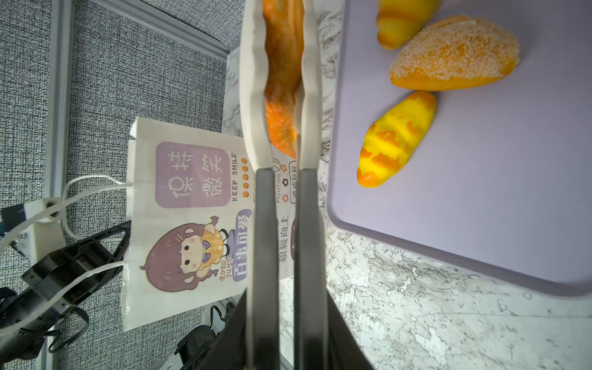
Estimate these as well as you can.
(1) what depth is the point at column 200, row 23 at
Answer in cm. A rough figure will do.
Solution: The depth is 64 centimeters.
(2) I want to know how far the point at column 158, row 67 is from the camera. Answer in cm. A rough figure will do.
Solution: Roughly 64 centimeters.
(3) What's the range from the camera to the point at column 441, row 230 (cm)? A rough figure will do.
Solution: 24 centimeters.
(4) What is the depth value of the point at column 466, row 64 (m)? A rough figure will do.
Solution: Roughly 0.19 meters from the viewpoint.
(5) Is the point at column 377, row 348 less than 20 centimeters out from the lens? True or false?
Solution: false
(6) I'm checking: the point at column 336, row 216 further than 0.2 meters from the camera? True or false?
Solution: true
